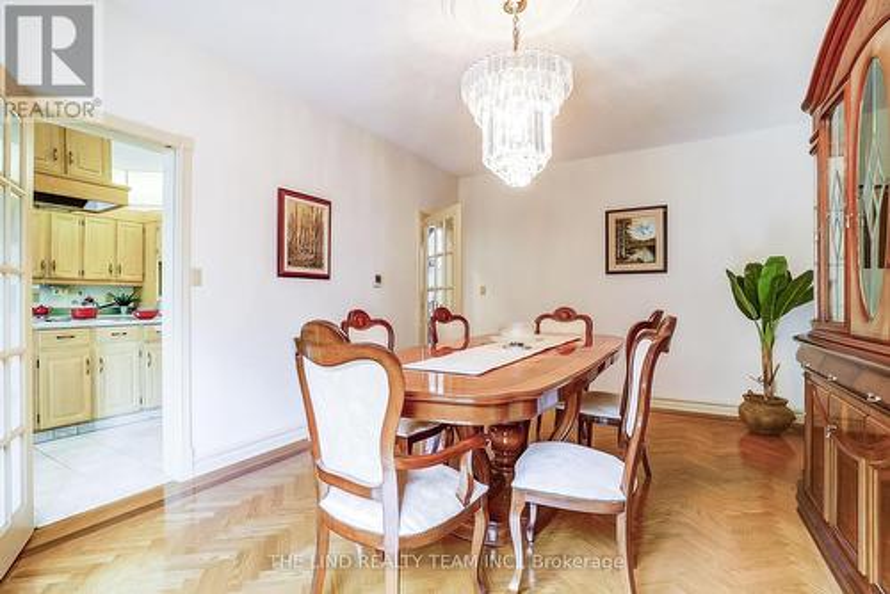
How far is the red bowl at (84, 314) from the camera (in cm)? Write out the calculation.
Opposite edges: (70, 313), (98, 312)
True size ~ 23.3 cm
Size in pixels = sqrt((98 - 70)**2 + (313 - 312)**2) = 28 px
Focal length ~ 450 px
Depth = focal length * true size / size in pixels = 450 * 23.3 / 28 = 374.5 cm
